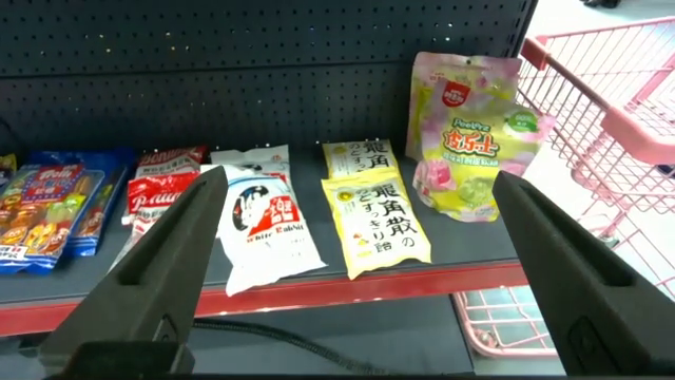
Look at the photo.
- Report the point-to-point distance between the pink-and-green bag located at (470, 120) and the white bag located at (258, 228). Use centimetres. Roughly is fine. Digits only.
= 32
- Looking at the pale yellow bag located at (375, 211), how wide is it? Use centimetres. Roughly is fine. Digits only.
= 12
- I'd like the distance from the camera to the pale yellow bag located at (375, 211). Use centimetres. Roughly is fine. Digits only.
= 52
